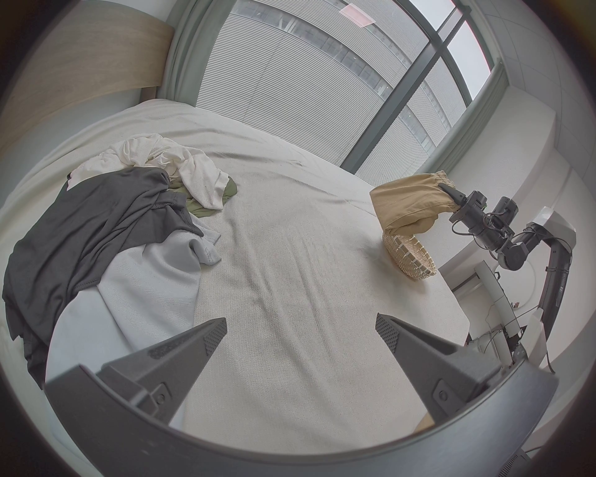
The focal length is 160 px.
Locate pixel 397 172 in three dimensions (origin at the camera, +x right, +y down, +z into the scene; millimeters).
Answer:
(1068, -718, 1478)

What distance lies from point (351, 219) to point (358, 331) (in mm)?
408

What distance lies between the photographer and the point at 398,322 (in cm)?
7.2

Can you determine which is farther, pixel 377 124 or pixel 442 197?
pixel 377 124

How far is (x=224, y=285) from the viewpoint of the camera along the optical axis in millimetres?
214

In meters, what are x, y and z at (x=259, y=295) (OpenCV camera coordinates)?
(-0.057, 0.084, 0.231)

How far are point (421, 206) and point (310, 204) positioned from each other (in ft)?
1.010

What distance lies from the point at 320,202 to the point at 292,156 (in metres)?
0.388

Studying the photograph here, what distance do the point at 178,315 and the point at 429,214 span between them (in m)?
0.492

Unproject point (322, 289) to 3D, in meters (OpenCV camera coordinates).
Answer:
(0.048, 0.097, 0.298)

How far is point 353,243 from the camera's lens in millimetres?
471

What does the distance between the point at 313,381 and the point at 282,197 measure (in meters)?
0.415

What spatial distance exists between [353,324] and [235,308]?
0.216 metres

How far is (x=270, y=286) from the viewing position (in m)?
0.249

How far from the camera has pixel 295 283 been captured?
27.9 centimetres

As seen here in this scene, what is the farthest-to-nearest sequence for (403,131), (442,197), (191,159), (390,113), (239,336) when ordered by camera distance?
(403,131)
(390,113)
(442,197)
(191,159)
(239,336)

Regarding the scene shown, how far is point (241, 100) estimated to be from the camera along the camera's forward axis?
2.797ft

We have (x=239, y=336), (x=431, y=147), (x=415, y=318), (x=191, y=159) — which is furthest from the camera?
(x=431, y=147)

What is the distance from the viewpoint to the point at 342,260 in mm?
388

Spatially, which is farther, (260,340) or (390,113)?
(390,113)

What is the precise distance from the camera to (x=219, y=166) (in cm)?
39.3

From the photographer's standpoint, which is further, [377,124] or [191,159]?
[377,124]

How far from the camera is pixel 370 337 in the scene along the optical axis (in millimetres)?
270
